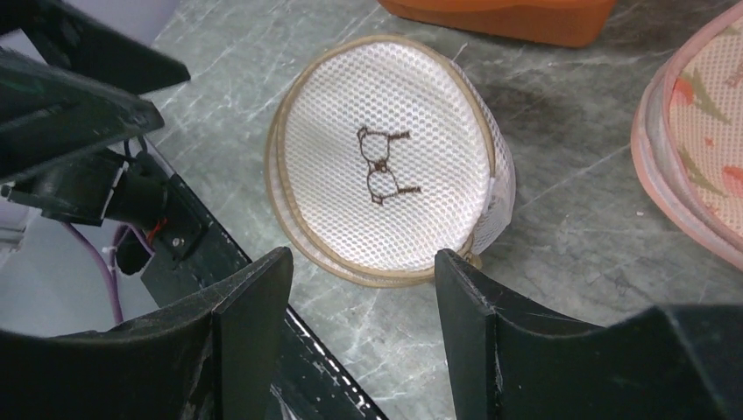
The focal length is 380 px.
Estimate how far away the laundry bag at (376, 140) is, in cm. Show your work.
True span ≈ 16.6 cm
Opposite edges: (342, 45), (427, 281)
Span in pixels = √((427 - 342)² + (281 - 45)²) = 251 px
Depth = focal length · true span / span in pixels = 380 · 16.6 / 251 = 25.1 cm
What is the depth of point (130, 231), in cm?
51.6
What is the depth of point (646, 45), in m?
0.30
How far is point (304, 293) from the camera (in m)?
0.38
